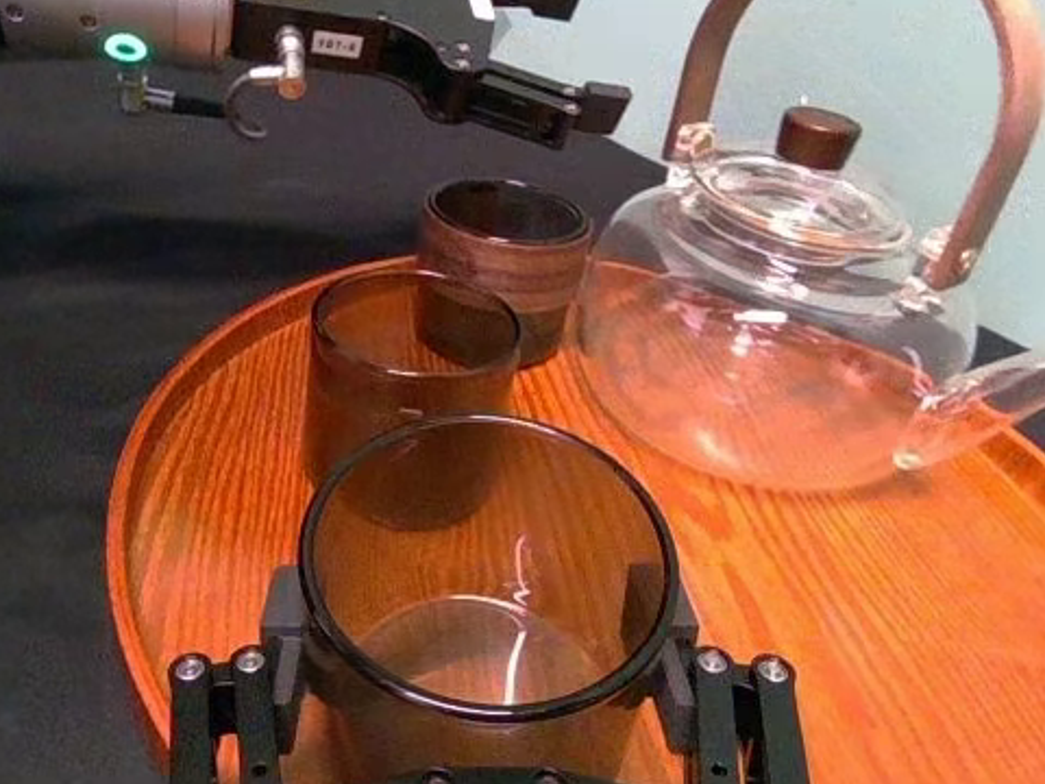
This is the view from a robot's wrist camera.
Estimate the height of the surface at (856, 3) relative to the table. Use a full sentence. Relative to the table, the height of the surface at (856, 3) is 0.134 metres.
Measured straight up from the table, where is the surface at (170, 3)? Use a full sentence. Measured up from the table, the surface at (170, 3) is at 0.134 metres.
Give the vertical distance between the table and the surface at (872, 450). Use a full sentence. Relative to the table, the height of the surface at (872, 450) is 0.031 metres.
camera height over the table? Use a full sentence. The camera is 0.194 metres above the table.
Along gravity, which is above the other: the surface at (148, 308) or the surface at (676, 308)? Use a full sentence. Of the surface at (148, 308) and the surface at (676, 308), the surface at (676, 308) is higher.
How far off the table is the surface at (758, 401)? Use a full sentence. Relative to the table, the height of the surface at (758, 401) is 0.039 metres.
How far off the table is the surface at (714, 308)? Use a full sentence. Relative to the table, the height of the surface at (714, 308) is 0.063 metres.
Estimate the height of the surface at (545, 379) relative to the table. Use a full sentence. Measured up from the table, the surface at (545, 379) is at 0.000 metres.
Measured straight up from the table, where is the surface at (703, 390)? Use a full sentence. Measured up from the table, the surface at (703, 390) is at 0.036 metres.
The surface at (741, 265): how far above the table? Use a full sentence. The surface at (741, 265) is 0.077 metres above the table.
